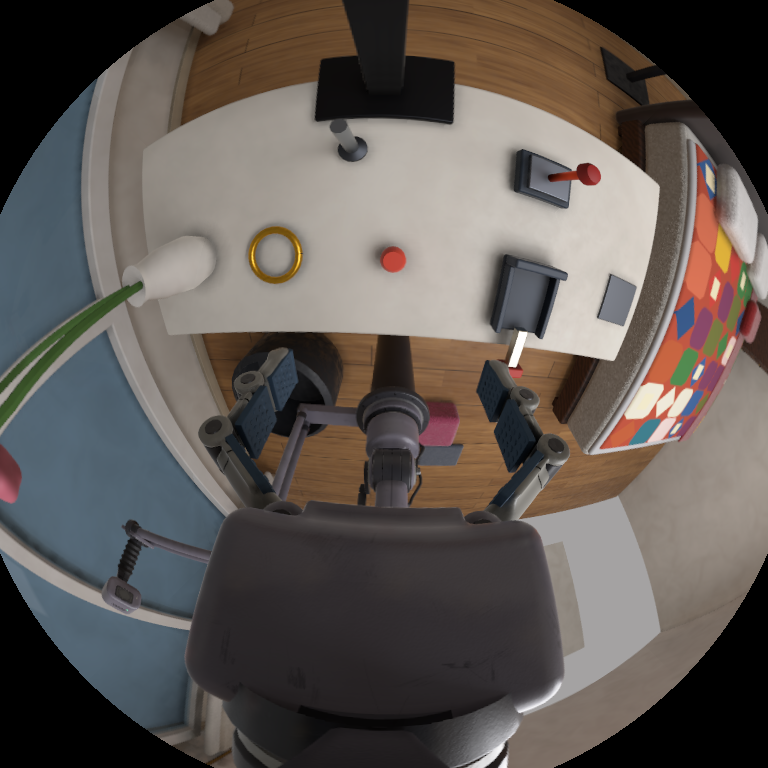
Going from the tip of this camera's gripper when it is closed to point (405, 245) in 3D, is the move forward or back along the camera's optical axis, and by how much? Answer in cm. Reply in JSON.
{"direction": "forward", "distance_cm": 27.2}

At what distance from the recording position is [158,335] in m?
1.04

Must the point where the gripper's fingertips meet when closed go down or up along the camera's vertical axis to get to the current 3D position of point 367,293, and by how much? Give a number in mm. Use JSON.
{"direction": "up", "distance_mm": 168}

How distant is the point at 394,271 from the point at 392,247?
0.04 meters

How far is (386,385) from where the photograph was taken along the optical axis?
587 mm

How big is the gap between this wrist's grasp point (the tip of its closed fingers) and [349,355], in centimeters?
140.0

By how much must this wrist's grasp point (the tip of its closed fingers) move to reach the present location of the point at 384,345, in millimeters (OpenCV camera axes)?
(-1, -108, 617)

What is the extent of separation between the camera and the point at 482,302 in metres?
0.47

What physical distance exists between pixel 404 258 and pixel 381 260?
40 mm

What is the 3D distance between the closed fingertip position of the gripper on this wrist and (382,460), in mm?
328

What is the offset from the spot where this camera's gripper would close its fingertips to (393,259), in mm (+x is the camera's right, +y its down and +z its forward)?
(14, -202, 252)

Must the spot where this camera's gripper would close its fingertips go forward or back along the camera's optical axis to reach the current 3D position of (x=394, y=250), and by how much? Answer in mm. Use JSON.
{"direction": "forward", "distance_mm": 246}

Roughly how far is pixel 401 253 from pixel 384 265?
0.118ft

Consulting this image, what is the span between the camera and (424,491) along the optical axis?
243.8 cm

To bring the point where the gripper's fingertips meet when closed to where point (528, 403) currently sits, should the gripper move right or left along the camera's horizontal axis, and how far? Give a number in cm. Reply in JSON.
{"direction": "right", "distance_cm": 6.3}

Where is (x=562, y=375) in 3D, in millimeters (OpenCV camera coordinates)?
(1304, -62, 1530)

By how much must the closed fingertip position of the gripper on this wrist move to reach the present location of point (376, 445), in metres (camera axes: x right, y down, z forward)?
(-0.017, 0.126, 0.334)

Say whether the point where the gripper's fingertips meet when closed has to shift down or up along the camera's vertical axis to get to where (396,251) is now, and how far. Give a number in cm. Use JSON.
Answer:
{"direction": "up", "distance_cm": 21.4}

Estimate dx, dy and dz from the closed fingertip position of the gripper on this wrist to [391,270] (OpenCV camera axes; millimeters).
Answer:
(10, -186, 264)

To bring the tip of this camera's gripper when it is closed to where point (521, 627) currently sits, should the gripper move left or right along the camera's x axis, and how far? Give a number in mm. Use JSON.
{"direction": "right", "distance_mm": 23}
